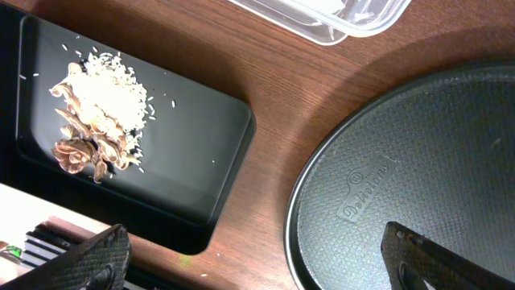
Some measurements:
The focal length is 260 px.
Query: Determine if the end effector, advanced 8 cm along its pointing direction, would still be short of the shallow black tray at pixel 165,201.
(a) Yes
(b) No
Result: a
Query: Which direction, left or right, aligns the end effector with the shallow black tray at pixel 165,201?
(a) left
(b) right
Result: a
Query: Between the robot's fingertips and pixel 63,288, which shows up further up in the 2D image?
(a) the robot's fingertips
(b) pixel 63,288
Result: a
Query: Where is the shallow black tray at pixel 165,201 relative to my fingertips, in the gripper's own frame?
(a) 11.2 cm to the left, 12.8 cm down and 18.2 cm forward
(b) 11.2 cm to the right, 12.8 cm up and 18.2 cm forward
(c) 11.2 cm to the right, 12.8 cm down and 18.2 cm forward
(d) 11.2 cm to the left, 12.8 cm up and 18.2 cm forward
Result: a
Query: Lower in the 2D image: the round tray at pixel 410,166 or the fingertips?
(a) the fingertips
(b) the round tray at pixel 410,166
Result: a
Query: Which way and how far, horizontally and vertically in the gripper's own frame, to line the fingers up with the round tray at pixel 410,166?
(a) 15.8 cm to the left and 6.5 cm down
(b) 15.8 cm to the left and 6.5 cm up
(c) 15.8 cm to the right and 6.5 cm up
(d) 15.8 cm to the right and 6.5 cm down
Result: d
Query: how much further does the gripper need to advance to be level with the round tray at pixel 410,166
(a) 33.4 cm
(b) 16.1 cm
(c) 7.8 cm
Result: b
